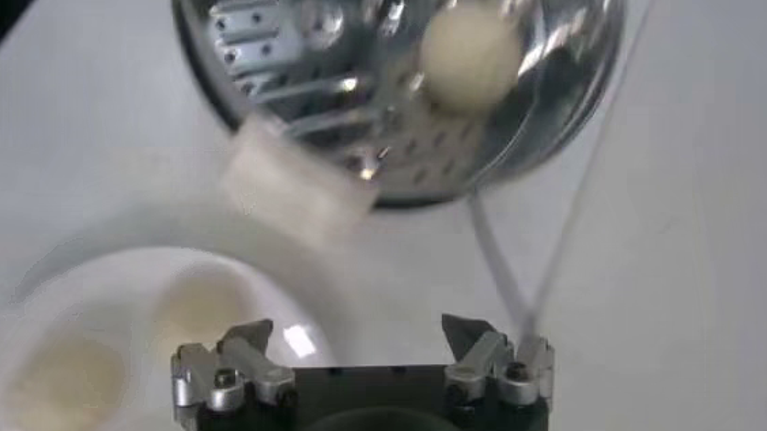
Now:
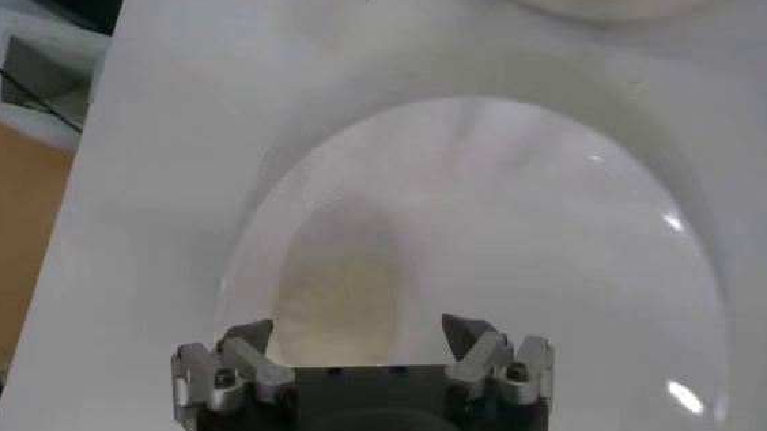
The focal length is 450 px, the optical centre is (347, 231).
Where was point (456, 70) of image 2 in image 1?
[209, 222]
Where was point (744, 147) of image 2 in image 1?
[388, 310]
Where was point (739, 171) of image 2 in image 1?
[382, 325]
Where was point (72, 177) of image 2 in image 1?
out of view
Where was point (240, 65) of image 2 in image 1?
[42, 183]
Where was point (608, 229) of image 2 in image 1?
[284, 352]
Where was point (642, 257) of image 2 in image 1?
hidden
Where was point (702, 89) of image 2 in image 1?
[370, 267]
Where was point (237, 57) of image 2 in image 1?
[42, 177]
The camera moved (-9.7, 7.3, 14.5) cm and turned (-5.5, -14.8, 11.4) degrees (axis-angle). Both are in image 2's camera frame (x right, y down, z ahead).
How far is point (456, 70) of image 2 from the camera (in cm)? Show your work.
Same point in image 1: (209, 222)
Lens distortion: small
With the camera's turn undone = (209, 222) rotated by (5.5, 14.8, -11.4) degrees = (325, 195)
Disparity in x = 325 - 456 = -131 px
Pixels from centre = 325 - 347 = -22 px
Depth = (focal length * move right - pixels from centre * move ahead) / disparity = (450 * (-9.7) - (-22) * 14.5) / (-131) = (-4365 - (-319)) / (-131) = -4046 / (-131) = 30.9 cm
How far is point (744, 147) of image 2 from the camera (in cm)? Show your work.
Same point in image 1: (388, 310)
Lens distortion: small
With the camera's turn undone = (388, 310) rotated by (5.5, 14.8, -11.4) degrees = (521, 248)
Disparity in x = 521 - 744 = -223 px
Pixels from centre = 521 - 347 = 174 px
Depth = (focal length * move right - pixels from centre * move ahead) / disparity = (450 * (-9.7) - 174 * 14.5) / (-223) = (-4365 - 2523) / (-223) = -6888 / (-223) = 30.9 cm
